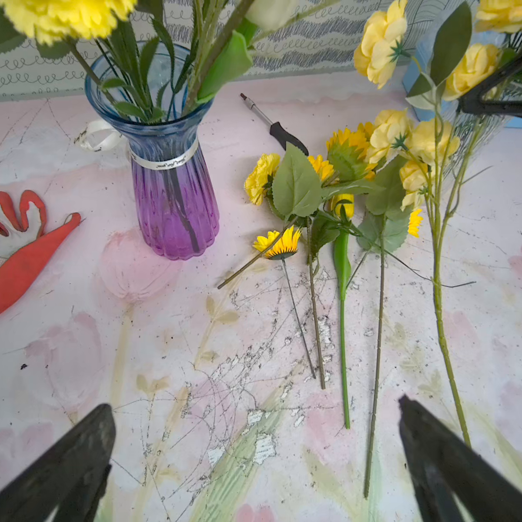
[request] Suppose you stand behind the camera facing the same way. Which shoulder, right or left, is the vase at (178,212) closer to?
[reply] Left.
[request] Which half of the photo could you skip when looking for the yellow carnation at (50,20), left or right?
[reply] Right.
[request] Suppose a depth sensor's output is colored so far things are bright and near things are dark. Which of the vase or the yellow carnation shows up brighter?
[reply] The vase.
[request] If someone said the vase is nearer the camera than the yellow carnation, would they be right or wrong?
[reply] Wrong.
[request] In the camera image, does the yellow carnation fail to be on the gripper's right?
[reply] Yes.
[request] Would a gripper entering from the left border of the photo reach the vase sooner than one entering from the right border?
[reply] Yes.
